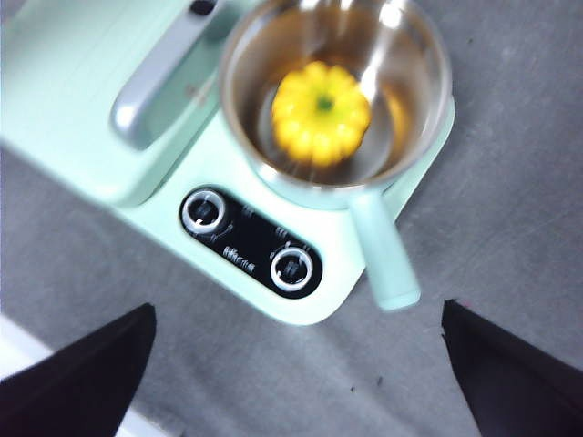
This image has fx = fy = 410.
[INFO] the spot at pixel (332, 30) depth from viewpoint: 300mm.
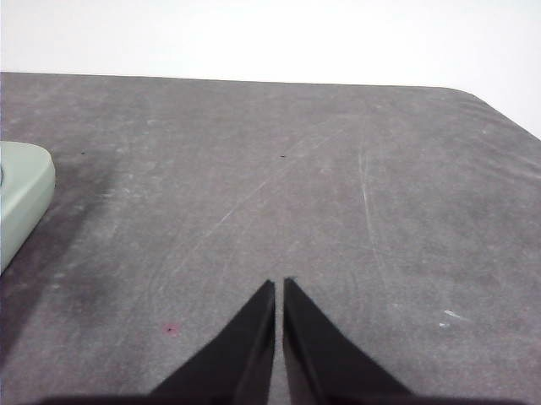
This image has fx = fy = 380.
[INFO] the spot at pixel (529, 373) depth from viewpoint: 234mm.
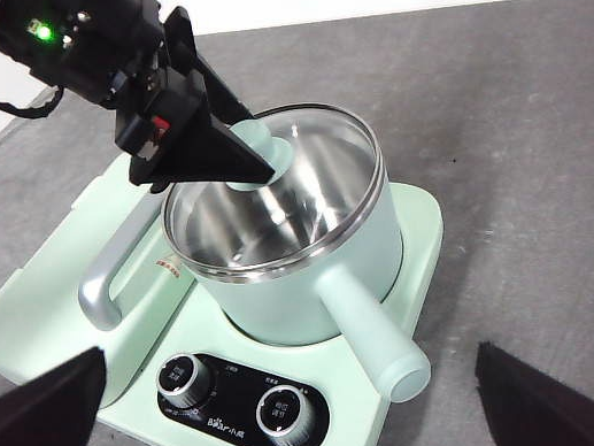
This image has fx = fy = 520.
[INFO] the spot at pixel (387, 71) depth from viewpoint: 649mm.
